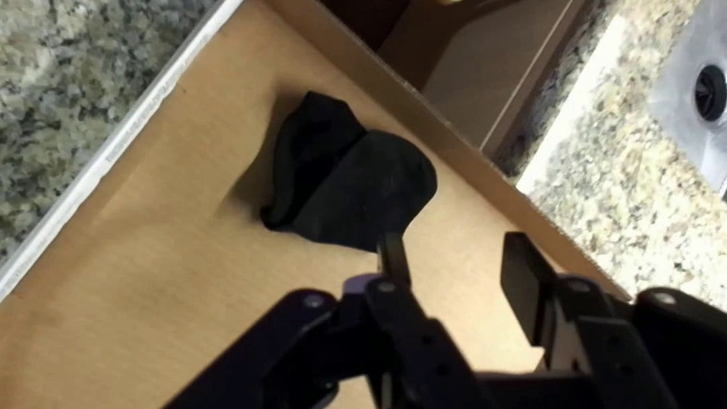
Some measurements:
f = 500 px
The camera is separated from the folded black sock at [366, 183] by 34.1 centimetres.
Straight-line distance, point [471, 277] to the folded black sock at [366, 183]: 13.2 centimetres.
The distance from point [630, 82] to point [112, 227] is 46.1 centimetres.
